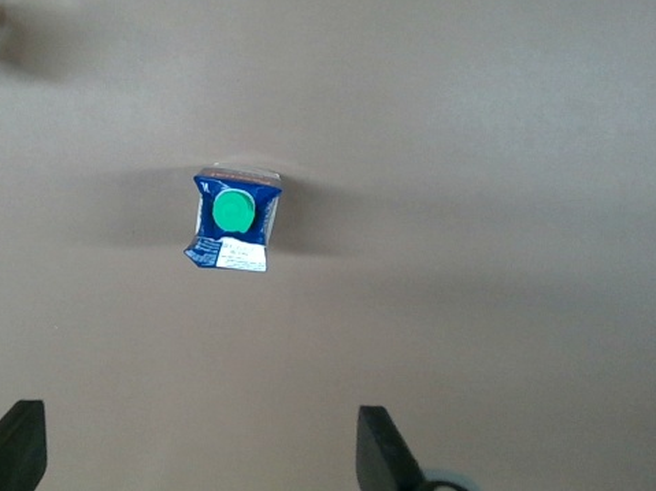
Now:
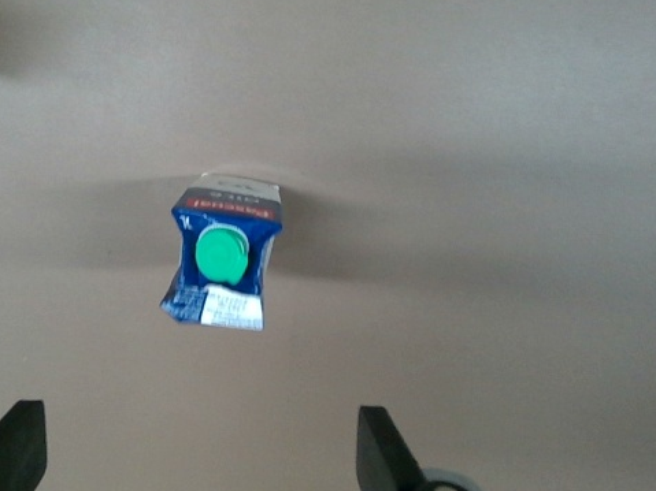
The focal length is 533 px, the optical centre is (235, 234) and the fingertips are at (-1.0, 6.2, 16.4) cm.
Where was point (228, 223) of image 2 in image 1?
[238, 188]
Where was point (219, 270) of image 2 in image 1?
[231, 223]
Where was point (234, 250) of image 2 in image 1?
[244, 207]
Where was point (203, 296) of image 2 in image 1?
[218, 245]
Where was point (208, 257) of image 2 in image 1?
[223, 213]
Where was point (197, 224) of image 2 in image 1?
[214, 189]
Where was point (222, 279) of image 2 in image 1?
[234, 230]
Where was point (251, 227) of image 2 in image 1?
[257, 191]
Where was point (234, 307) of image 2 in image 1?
[243, 253]
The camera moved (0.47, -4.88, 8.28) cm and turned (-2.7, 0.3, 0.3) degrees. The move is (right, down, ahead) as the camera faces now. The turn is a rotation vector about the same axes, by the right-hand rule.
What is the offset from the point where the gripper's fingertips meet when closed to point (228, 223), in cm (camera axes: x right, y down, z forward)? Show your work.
Same point in image 1: (238, 188)
Lens distortion: small
With the camera's turn undone = (238, 188) rotated by (2.7, -0.3, -0.3) degrees = (235, 163)
Disparity in y = 163 - 223 = -60 px
Pixels from centre = 163 - 234 = -71 px
Depth = (focal length * move down - pixels from centre * move ahead) / disparity = (533 * (-4.88) - (-71) * 8.28) / (-60) = (-2601.04 - (-587.88)) / (-60) = -2013.16 / (-60) = 33.6 cm
Right of the camera = (x - centre x) * depth / focal length = (228 - 235) * 33.6 / 533 = -0.4 cm
Down from the camera = (y - centre y) * depth / focal length = (223 - 234) * 33.6 / 533 = -0.7 cm
Offset = (right, down, depth) - fingertips = (-0.4, -0.7, 33.6) - (-1.0, 6.2, 16.4) = (0.6, -6.9, 17.2) cm
Between the fingers? no
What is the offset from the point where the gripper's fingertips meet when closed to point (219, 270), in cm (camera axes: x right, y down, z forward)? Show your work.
Same point in image 1: (231, 223)
Lens distortion: small
With the camera's turn undone = (231, 223) rotated by (2.7, -0.3, -0.3) degrees = (228, 198)
Disparity in y = 198 - 270 = -72 px
Pixels from centre = 198 - 234 = -36 px
Depth = (focal length * move down - pixels from centre * move ahead) / disparity = (533 * (-4.88) - (-36) * 8.28) / (-72) = (-2601.04 - (-298.08)) / (-72) = -2302.96 / (-72) = 32.0 cm
Right of the camera = (x - centre x) * depth / focal length = (219 - 235) * 32.0 / 533 = -1.0 cm
Down from the camera = (y - centre y) * depth / focal length = (270 - 234) * 32.0 / 533 = 2.2 cm
Offset = (right, down, depth) - fingertips = (-1.0, 2.2, 32.0) - (-1.0, 6.2, 16.4) = (0.0, -4.0, 15.6) cm
Between the fingers? no
